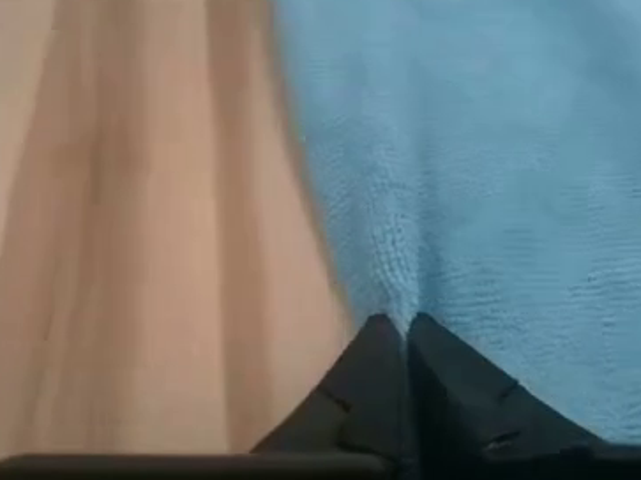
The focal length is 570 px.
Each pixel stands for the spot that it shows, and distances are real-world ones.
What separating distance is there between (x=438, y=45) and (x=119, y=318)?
0.416ft

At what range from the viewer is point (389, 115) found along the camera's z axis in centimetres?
15.3

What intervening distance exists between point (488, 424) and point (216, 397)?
5.6 cm

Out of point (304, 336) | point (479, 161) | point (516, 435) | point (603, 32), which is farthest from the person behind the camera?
point (603, 32)

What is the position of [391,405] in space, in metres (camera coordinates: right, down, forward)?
(0.009, 0.020, 0.070)

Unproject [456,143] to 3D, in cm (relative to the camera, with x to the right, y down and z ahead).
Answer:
(3.6, -2.6, 15.2)

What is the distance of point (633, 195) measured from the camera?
149mm

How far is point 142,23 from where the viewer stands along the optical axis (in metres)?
0.170

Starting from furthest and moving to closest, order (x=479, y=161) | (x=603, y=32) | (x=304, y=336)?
(x=603, y=32) > (x=479, y=161) > (x=304, y=336)

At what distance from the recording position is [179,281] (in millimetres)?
118

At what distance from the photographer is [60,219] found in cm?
12.4

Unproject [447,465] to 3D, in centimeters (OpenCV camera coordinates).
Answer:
(1.5, 2.7, 6.8)

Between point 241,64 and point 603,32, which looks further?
point 603,32

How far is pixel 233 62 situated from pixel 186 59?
0.044 feet

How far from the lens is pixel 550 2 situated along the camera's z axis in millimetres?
200

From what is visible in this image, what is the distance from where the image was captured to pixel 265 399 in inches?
4.15

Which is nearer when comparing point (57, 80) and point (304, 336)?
point (304, 336)

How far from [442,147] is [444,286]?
44mm

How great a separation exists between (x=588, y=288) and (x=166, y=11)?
0.143 m

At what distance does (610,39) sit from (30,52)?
179 mm

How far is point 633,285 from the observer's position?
131 mm

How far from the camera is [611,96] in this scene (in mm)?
172
